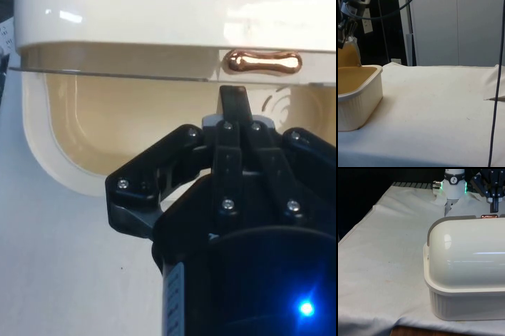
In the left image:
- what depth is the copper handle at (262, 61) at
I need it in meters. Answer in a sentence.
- Relative to the camera, the copper handle at (262, 61) sits at a depth of 0.255 m.
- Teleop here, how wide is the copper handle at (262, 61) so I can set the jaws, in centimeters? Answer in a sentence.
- The real width of the copper handle at (262, 61) is roughly 1.2 cm.
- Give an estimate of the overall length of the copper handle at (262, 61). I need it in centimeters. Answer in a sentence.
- The length of the copper handle at (262, 61) is about 4.6 cm.
